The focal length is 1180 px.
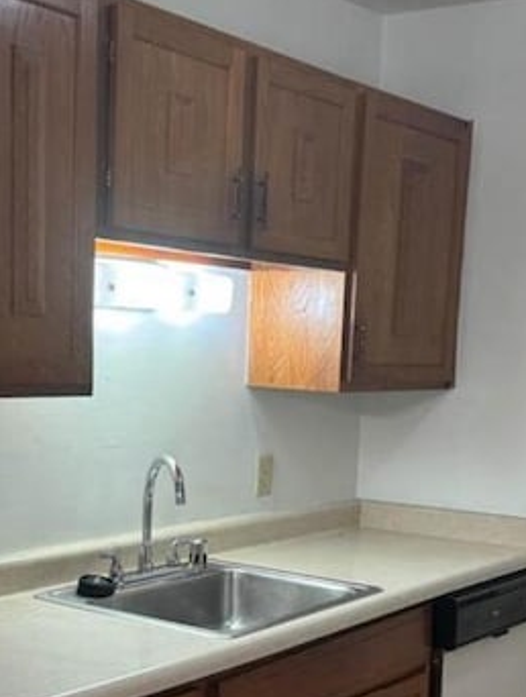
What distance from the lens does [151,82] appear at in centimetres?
233

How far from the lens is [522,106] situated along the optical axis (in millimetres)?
3378

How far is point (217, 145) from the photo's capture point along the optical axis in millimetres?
2508

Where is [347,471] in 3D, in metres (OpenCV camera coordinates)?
(0.26, 0.38, 3.60)

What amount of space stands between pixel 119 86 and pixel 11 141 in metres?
0.30

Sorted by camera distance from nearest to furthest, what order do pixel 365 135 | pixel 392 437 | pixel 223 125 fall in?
pixel 223 125, pixel 365 135, pixel 392 437

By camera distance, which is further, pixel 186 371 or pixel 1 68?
pixel 186 371

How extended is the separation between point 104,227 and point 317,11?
4.44ft

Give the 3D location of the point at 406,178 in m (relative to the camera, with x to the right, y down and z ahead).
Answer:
(0.38, -0.44, 3.17)

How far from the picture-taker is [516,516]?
11.0 ft

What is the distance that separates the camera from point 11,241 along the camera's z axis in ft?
6.65

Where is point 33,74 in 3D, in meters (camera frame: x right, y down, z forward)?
(-0.39, -0.46, 2.07)

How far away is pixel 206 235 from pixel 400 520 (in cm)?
140

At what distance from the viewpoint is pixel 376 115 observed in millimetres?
3034

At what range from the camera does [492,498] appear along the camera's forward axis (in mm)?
3401

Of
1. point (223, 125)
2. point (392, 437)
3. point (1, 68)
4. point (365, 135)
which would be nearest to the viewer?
point (1, 68)

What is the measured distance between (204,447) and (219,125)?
0.88 m

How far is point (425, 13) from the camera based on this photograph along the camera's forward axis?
354 cm

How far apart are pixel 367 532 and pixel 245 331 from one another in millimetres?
779

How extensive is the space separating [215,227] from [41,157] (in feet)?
1.69

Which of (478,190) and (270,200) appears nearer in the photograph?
(270,200)

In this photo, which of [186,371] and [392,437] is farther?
[392,437]

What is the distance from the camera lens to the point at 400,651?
107 inches
